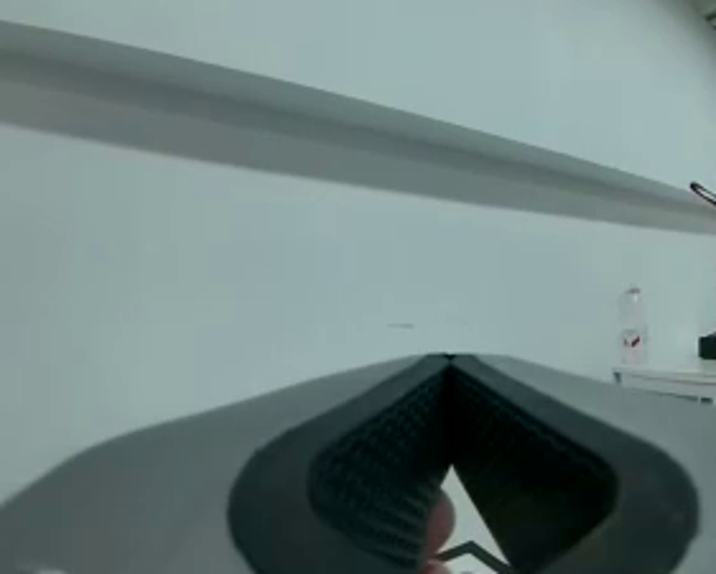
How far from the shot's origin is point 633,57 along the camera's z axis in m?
1.136

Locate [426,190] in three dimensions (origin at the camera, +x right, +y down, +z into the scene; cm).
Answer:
(17.3, -24.4, 95.7)

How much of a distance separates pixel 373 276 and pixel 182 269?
0.408 metres

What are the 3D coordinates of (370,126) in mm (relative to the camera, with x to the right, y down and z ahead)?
(21, -377, 862)

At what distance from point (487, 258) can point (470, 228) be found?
3.99 inches

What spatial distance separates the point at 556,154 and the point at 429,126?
16.72 inches

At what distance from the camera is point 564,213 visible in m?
1.140

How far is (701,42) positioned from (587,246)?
78.63 inches

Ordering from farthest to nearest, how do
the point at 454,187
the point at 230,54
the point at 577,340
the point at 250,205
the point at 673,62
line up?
the point at 673,62 → the point at 577,340 → the point at 454,187 → the point at 250,205 → the point at 230,54

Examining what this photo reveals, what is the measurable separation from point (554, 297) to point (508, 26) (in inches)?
33.79

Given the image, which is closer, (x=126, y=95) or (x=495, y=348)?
(x=126, y=95)

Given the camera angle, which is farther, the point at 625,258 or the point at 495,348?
the point at 625,258

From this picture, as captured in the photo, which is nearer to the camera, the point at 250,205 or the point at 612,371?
the point at 250,205

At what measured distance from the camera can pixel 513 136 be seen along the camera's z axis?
885 millimetres

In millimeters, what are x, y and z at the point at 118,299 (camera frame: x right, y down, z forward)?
(-461, 45, 737)

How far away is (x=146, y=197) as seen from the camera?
0.743 metres

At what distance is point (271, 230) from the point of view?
2.729 ft

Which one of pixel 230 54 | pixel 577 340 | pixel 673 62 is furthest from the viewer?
pixel 673 62

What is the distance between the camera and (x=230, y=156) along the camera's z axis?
79.3 cm

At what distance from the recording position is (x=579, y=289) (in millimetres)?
1161

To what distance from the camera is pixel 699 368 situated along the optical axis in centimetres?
101.4

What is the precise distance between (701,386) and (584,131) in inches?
34.73

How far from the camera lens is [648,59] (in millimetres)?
1184
